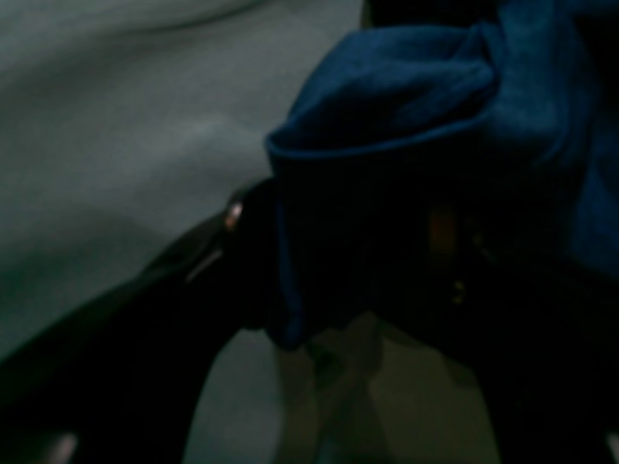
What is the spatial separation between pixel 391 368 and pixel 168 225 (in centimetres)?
11.3

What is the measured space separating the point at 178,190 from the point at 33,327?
80 millimetres

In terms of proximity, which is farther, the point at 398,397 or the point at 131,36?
the point at 131,36

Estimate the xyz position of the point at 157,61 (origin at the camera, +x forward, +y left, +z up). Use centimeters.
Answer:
(17.4, 7.0, 8.0)

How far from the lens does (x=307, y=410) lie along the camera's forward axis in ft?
0.46

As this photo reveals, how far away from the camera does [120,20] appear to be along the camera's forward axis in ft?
0.59

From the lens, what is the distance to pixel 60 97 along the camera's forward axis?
174mm

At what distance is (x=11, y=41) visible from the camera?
0.18 meters

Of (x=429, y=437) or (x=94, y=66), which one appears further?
(x=94, y=66)

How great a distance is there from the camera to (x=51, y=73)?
0.18m

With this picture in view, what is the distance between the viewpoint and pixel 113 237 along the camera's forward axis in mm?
160

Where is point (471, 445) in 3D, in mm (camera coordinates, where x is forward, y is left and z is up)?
(134, -66, -87)

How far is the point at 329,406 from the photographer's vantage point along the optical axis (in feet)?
0.46

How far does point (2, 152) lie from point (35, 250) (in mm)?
48

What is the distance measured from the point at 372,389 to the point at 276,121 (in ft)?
0.41

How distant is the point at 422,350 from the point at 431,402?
2.1 centimetres

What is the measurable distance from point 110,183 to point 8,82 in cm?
7.1

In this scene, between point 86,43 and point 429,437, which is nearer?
point 429,437

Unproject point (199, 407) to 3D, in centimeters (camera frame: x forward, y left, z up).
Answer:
(14.5, 4.3, -7.1)

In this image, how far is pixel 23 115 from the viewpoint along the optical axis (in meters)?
0.17

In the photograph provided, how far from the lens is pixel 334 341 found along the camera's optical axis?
5.72 inches
